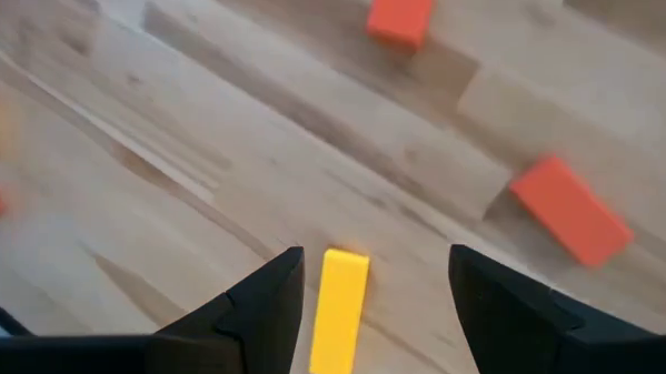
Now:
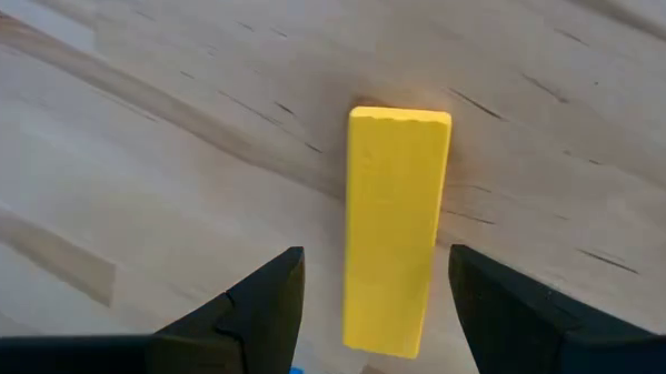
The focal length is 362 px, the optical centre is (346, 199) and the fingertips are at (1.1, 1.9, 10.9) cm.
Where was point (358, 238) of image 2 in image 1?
[322, 311]
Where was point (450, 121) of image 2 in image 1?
[368, 262]
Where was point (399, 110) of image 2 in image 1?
[346, 254]
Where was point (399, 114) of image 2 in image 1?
[345, 256]
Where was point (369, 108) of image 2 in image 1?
[332, 251]
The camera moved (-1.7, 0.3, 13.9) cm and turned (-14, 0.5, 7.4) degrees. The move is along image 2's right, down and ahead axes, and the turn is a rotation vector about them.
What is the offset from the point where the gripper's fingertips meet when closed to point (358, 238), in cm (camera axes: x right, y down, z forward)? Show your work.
Same point in image 1: (322, 311)
Lens distortion: small
Corrected for the turn = (322, 311) rotated by (14, -0.5, -7.4) degrees = (328, 222)
Disparity in x = 328 - 358 = -30 px
Pixels from centre = 328 - 346 = -18 px
Depth = (focal length * move right - pixels from centre * move ahead) / disparity = (362 * (-1.7) - (-18) * 13.9) / (-30) = (-615.4 - (-250.2)) / (-30) = -365.2 / (-30) = 12.2 cm
Right of the camera = (x - centre x) * depth / focal length = (358 - 346) * 12.2 / 362 = 0.4 cm
Down from the camera = (y - centre y) * depth / focal length = (238 - 199) * 12.2 / 362 = 1.3 cm
Offset = (right, down, depth) - fingertips = (0.4, 1.3, 12.2) - (1.1, 1.9, 10.9) = (-0.7, -0.6, 1.3) cm
Between the fingers? maybe
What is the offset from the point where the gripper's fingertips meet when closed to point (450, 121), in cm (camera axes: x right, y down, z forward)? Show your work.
Same point in image 1: (368, 262)
Lens distortion: small
Corrected for the turn = (368, 262) rotated by (14, -0.5, -7.4) degrees = (367, 170)
Disparity in x = 367 - 450 = -83 px
Pixels from centre = 367 - 346 = 21 px
Depth = (focal length * move right - pixels from centre * move ahead) / disparity = (362 * (-1.7) - 21 * 13.9) / (-83) = (-615.4 - 291.9) / (-83) = -907.3 / (-83) = 10.9 cm
Right of the camera = (x - centre x) * depth / focal length = (450 - 346) * 10.9 / 362 = 3.1 cm
Down from the camera = (y - centre y) * depth / focal length = (121 - 199) * 10.9 / 362 = -2.3 cm
Offset = (right, down, depth) - fingertips = (3.1, -2.3, 10.9) - (1.1, 1.9, 10.9) = (2.0, -4.2, 0.0) cm
Between the fingers? no
